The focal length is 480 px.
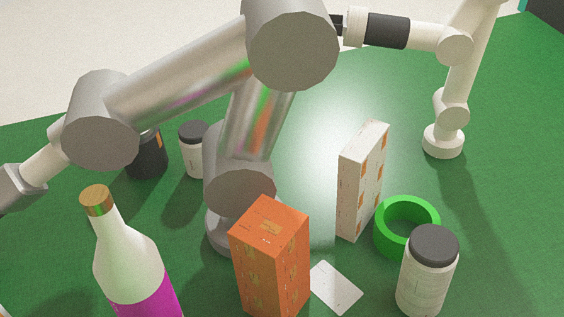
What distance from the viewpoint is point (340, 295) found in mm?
726

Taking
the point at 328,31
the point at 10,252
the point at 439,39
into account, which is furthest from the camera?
the point at 10,252

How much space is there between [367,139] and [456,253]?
0.650ft

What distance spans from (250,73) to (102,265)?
0.912ft

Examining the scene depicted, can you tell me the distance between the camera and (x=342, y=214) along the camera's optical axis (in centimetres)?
76.2

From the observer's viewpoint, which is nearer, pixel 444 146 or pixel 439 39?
pixel 439 39

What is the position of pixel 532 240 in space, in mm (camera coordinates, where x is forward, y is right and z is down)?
(780, 405, 133)

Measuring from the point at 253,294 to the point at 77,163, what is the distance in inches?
12.22

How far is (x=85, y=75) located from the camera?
0.715 m

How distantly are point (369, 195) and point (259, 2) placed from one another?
36.3 cm

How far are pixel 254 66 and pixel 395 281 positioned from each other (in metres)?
0.407

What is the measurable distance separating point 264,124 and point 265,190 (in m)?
0.110

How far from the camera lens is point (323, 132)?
997mm

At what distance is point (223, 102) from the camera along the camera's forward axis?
42.84 inches

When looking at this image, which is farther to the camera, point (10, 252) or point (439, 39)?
point (10, 252)

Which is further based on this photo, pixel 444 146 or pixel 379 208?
pixel 444 146

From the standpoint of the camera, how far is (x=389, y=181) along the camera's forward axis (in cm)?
88.9

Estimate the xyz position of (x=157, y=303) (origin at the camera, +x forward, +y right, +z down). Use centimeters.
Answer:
(59.3, -15.2, 17.8)

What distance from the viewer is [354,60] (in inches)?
46.58

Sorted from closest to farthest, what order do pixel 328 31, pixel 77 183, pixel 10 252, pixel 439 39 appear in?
pixel 328 31 → pixel 439 39 → pixel 10 252 → pixel 77 183

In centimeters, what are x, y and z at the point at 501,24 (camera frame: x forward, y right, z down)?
(126.6, 57.6, -35.0)

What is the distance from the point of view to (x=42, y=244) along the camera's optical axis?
0.825m

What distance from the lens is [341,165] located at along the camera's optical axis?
2.266 feet
